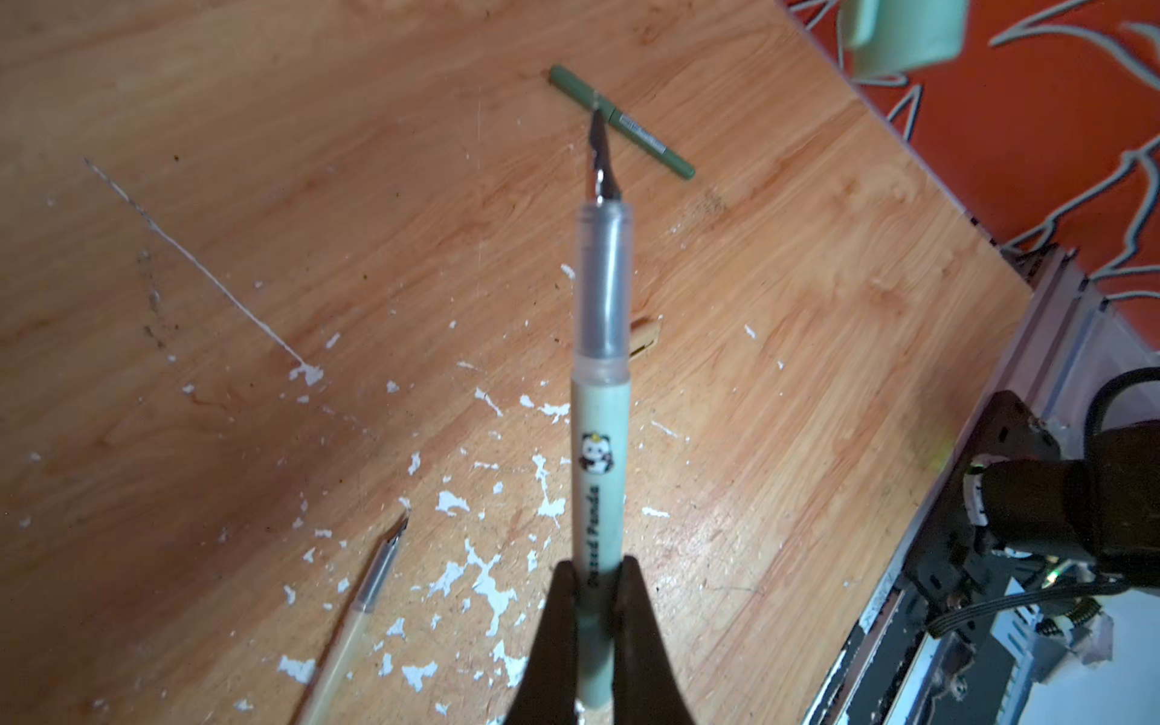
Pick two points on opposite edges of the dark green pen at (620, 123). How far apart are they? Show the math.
Physical size ≈ 14.1 cm
Edges: (549, 69), (692, 178)
Size in pixels = √((692 − 549)² + (178 − 69)²) = 180 px
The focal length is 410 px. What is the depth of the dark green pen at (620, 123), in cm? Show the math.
Distance = focal length × physical size ÷ size in pixels = 410 × 14.1 ÷ 180 = 32.1 cm
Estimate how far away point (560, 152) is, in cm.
31.7
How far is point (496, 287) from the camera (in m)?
0.277
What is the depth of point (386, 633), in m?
0.214
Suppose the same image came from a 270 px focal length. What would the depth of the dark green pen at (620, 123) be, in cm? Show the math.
Distance = focal length × physical size ÷ size in pixels = 270 × 14.1 ÷ 180 = 21.1 cm
